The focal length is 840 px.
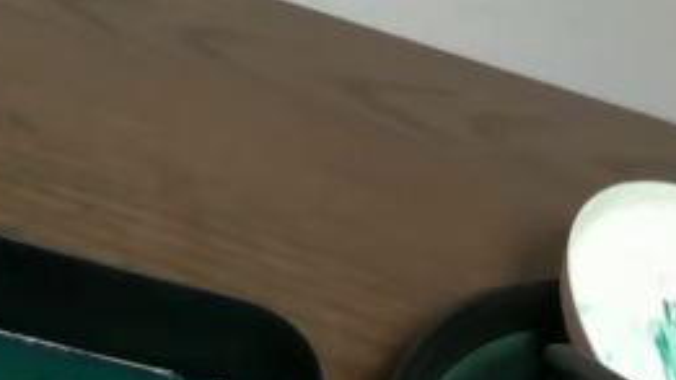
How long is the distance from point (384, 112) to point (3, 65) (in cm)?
24.2

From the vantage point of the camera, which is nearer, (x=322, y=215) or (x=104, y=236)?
(x=104, y=236)

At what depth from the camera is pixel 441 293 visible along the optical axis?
16.63 inches

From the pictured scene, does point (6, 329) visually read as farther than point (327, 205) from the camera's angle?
No

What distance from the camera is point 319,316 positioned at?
371 millimetres

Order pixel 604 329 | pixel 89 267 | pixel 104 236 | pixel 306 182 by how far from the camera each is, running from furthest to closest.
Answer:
pixel 306 182 → pixel 604 329 → pixel 104 236 → pixel 89 267

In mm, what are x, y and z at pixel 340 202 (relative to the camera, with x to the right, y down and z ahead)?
(-1, 6, 444)

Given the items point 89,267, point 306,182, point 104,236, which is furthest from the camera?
point 306,182

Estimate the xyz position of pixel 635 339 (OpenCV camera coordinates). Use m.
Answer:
(0.125, 0.063, 0.402)

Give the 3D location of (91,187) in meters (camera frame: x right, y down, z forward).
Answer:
(-0.111, -0.001, 0.371)

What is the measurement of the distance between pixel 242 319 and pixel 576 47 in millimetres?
501

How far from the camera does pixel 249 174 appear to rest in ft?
1.413

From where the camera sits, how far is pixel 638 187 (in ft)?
1.482

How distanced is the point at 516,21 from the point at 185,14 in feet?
0.926

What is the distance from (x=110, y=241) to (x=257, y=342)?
90 millimetres

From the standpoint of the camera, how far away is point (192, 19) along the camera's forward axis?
0.540 m

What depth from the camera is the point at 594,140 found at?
0.644m

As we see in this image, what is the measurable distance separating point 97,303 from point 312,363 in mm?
75

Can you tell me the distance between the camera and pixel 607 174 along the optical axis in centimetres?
60.8

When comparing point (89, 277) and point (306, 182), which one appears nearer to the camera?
point (89, 277)

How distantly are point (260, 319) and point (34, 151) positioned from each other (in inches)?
5.88

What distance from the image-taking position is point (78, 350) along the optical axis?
0.962 feet

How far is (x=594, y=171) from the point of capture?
1.980 feet
